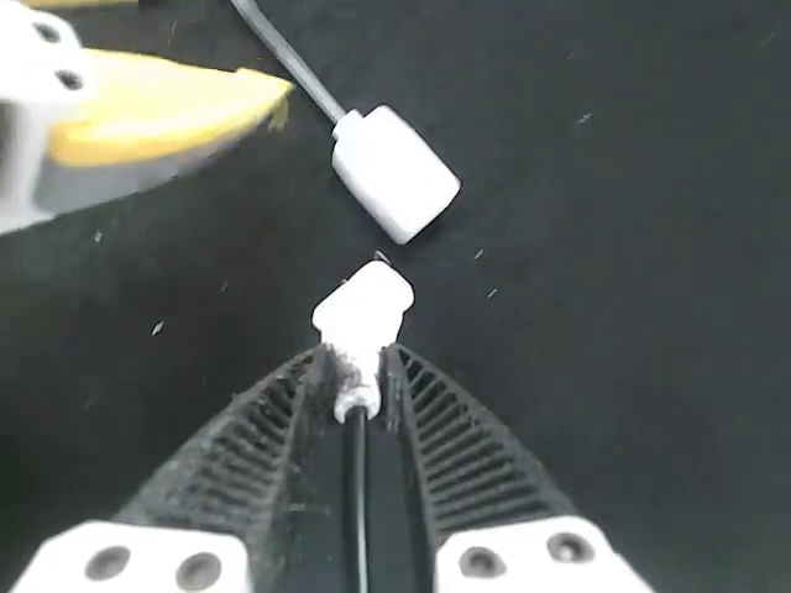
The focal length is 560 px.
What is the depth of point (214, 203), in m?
0.235
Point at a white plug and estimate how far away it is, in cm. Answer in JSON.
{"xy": [383, 161], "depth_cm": 23.2}
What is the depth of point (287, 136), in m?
0.245
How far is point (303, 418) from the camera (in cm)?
10.8
